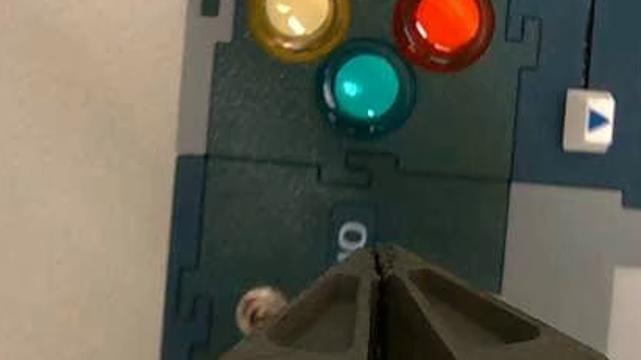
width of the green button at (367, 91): 1.2 inches
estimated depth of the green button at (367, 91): 8.2 inches
